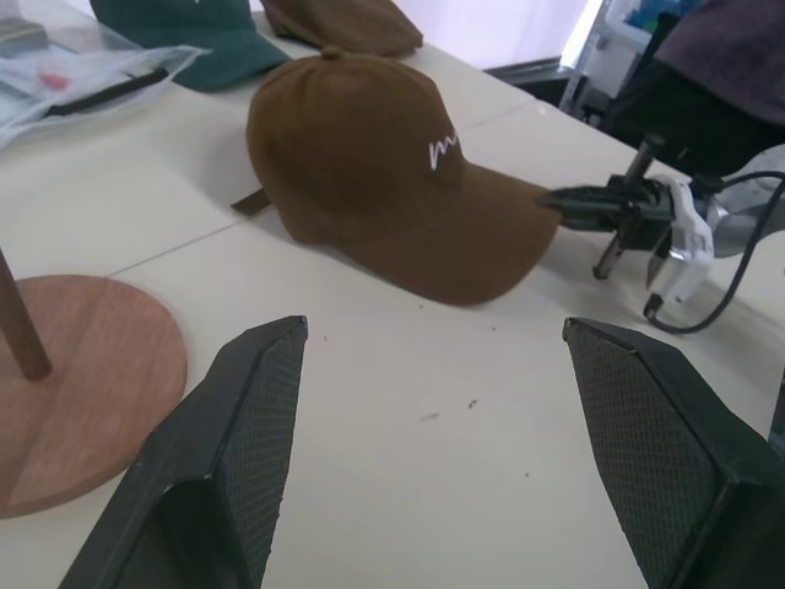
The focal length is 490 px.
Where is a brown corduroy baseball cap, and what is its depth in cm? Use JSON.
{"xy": [361, 166], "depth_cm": 34.8}
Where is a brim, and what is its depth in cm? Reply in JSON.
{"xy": [472, 252], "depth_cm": 36.8}
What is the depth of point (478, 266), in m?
0.36
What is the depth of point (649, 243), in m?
0.38
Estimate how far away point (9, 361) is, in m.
0.24
